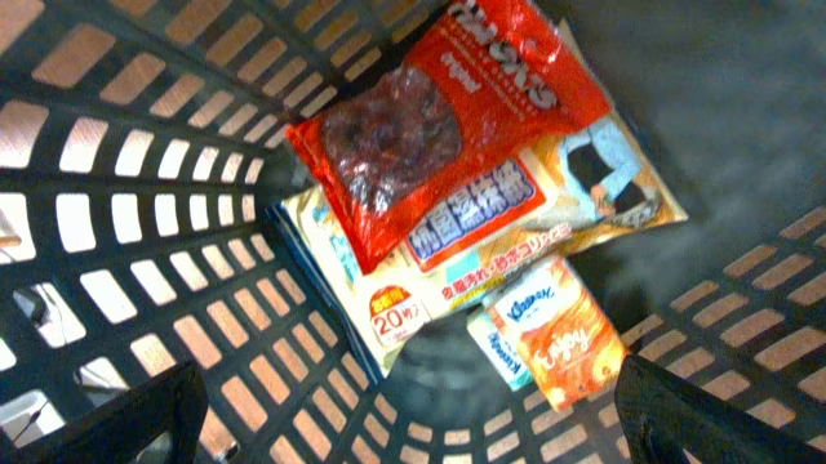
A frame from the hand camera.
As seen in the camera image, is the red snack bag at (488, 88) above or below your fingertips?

Above

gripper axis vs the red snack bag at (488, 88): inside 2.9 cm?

No

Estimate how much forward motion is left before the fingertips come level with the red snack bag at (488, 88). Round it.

6 in

